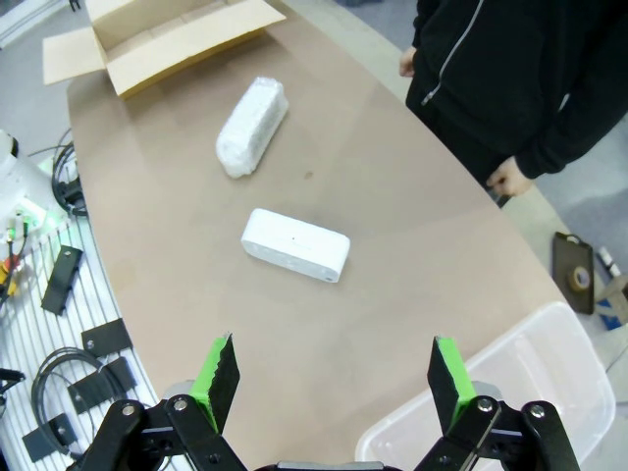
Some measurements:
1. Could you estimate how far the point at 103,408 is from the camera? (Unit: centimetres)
~52.3 cm
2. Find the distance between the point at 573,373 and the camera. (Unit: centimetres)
~38.6 cm
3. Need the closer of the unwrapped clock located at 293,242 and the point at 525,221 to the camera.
the unwrapped clock located at 293,242
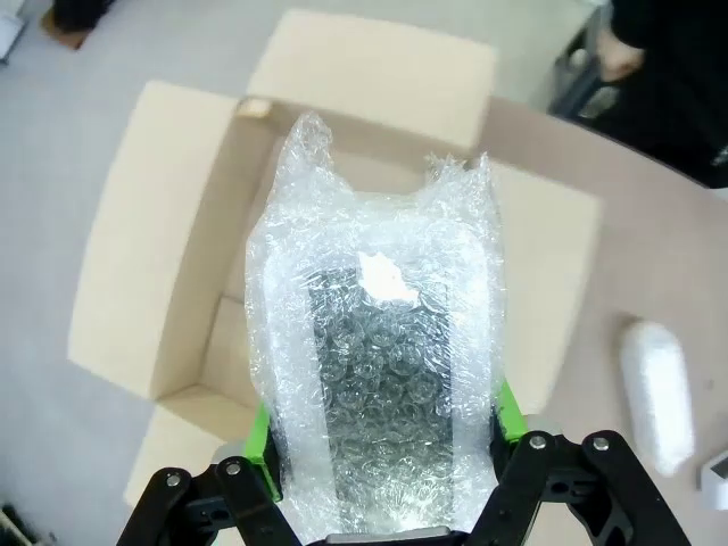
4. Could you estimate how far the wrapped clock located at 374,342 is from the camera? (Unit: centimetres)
~11.5 cm
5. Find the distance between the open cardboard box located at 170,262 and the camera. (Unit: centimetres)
~39.9 cm
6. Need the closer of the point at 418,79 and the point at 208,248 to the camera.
the point at 418,79
